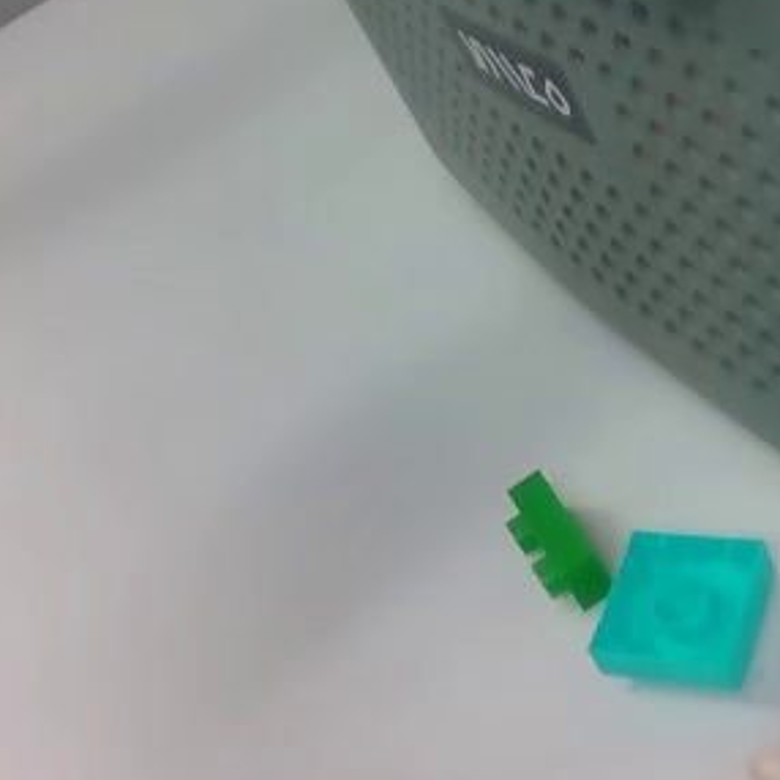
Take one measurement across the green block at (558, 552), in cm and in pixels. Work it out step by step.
Actual size ≈ 3.3 cm
Opposite edges: (517, 486), (592, 606)
Apparent size = √((592 − 517)² + (606 − 486)²) = 142 px
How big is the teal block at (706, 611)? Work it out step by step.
Actual size ≈ 3.3 cm
Opposite edges: (608, 598), (760, 619)
Apparent size = √((760 − 608)² + (619 − 598)²) = 153 px
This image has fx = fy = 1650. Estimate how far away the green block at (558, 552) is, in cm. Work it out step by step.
Depth = focal length × actual size / apparent size = 1650 × 3.3 / 142 = 38.3 cm
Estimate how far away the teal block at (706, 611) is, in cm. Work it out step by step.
Depth = focal length × actual size / apparent size = 1650 × 3.3 / 153 = 35.6 cm
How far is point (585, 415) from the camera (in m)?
0.418
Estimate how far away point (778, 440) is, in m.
0.371
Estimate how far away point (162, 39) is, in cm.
65.9
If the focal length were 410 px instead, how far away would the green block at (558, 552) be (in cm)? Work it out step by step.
Depth = focal length × actual size / apparent size = 410 × 3.3 / 142 = 9.5 cm
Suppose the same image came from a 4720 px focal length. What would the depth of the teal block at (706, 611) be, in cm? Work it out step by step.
Depth = focal length × actual size / apparent size = 4720 × 3.3 / 153 = 101.8 cm
